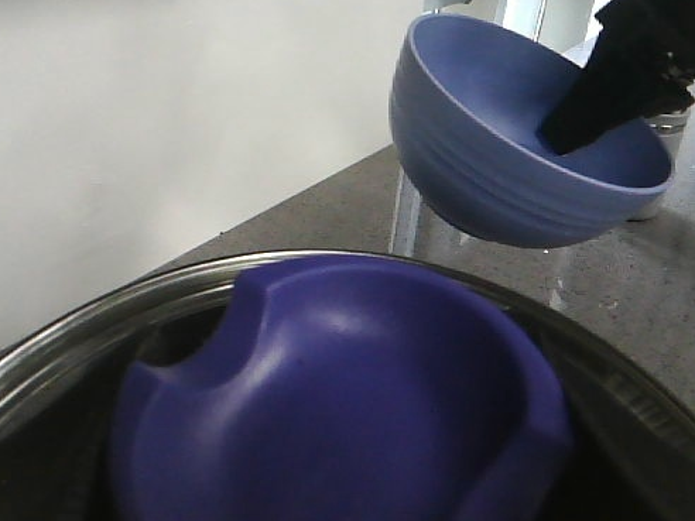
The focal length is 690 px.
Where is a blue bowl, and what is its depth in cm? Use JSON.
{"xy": [475, 88], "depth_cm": 39.9}
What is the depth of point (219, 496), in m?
0.085
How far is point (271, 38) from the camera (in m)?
0.617
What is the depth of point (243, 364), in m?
0.097
